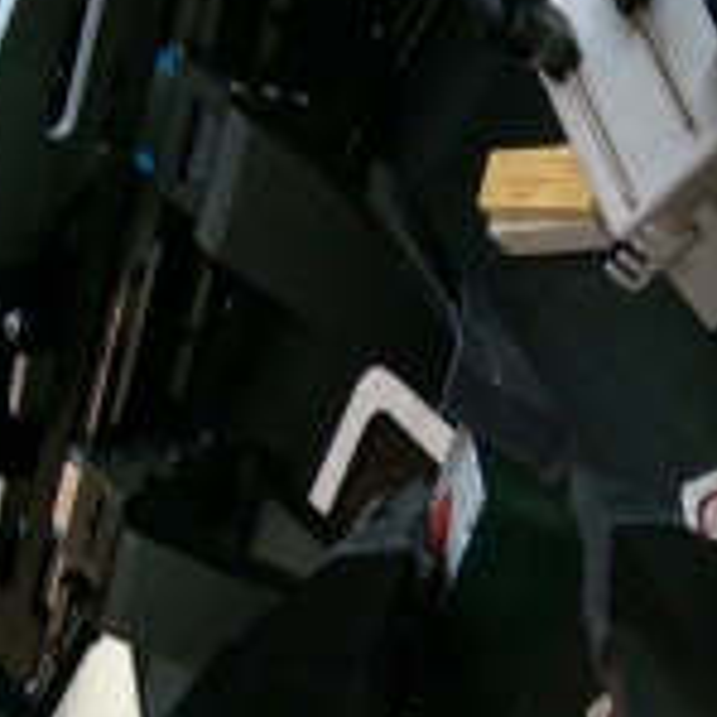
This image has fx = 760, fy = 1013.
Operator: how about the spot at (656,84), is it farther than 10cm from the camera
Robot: Yes
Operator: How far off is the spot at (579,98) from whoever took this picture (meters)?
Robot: 0.261
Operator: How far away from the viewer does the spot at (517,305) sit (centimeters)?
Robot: 44.7
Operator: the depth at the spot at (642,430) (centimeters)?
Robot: 35.2
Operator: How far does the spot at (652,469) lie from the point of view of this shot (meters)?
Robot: 0.341
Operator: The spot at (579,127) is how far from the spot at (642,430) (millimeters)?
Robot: 138
